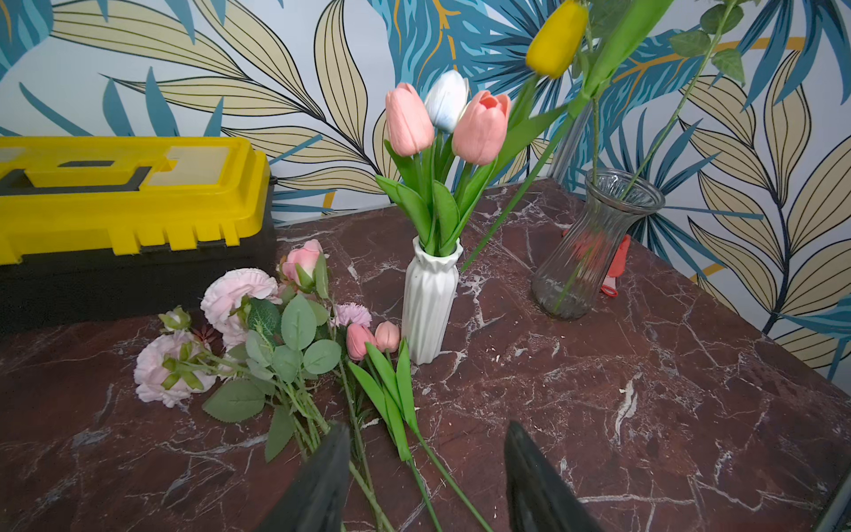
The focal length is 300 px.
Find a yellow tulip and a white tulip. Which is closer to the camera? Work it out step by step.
Yellow tulip: at (556, 37), depth ≈ 21.2 cm
White tulip: at (446, 98), depth ≈ 23.6 cm
Compare the depths: 21.2 < 23.6
Closer to the camera: yellow tulip
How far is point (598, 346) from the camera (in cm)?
48.0
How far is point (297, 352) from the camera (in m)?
0.308
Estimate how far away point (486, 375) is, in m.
0.422
